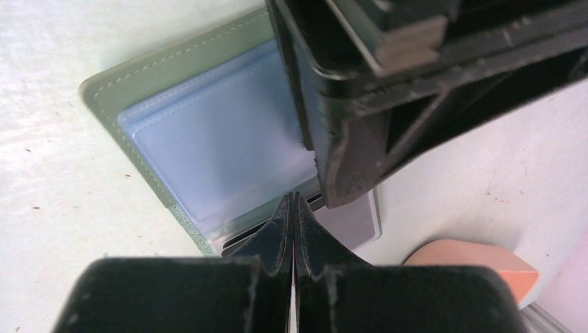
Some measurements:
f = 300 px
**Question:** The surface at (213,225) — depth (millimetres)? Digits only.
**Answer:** 144

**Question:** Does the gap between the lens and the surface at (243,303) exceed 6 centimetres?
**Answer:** nope

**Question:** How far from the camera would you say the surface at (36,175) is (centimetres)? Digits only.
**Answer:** 10.6

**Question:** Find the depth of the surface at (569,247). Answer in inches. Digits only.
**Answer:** 19.0

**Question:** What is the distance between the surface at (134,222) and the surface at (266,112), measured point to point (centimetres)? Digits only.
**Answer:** 7.6

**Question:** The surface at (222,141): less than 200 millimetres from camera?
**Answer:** yep

